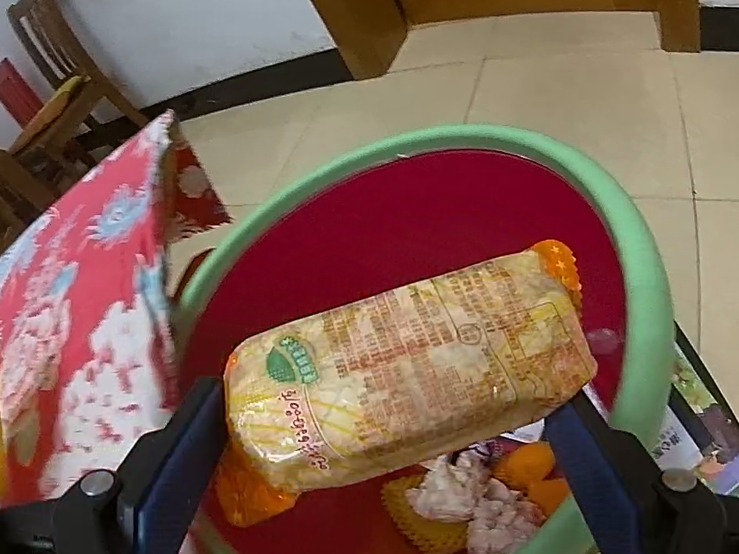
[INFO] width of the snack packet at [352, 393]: 1.6 inches
